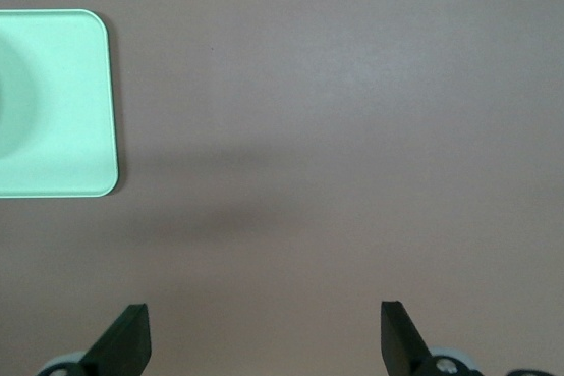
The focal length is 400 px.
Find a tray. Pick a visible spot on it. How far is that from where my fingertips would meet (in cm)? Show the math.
Where the fingertips would meet: at (265, 308), depth ~ 16.4 cm
Tray: at (41, 137), depth ~ 57.2 cm
Forward = object depth - fingertip depth = 57.2 - 16.4 = 40.8 cm
Right of the fingertips ~ -35.6 cm
Down from the fingertips ~ -10.0 cm
Straight-line distance = sqrt(forward**2 + right**2 + down**2) = sqrt(40.8**2 + (-35.6)**2 + (-10.0)**2) = 55.1 cm
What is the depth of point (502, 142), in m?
0.577
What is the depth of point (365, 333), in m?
0.625
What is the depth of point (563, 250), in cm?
60.3
